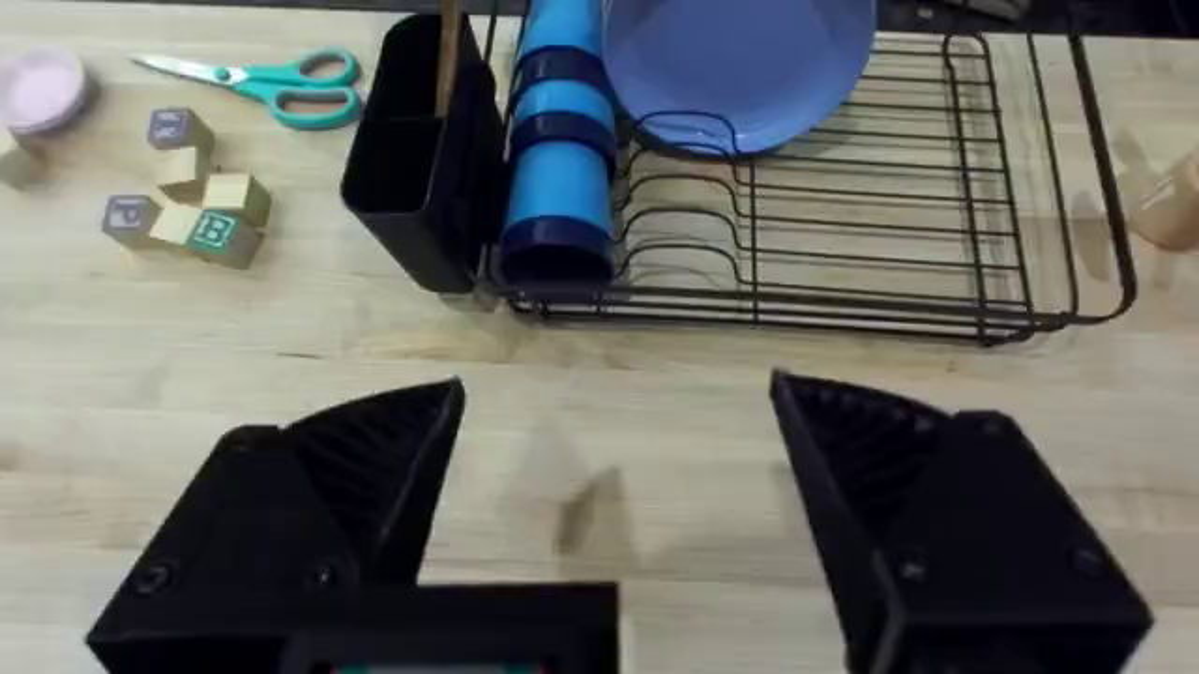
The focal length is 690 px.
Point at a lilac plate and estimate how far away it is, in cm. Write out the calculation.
Pixel: (750, 66)
Edges: (609, 78), (857, 78)
Apparent size = 857 - 609 = 248 px
Actual size ≈ 17.0 cm
Depth = focal length · actual size / apparent size = 690 · 17.0 / 248 = 47.3 cm
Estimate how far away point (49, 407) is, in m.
0.475
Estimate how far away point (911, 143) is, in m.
0.548
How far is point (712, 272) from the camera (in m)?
0.508
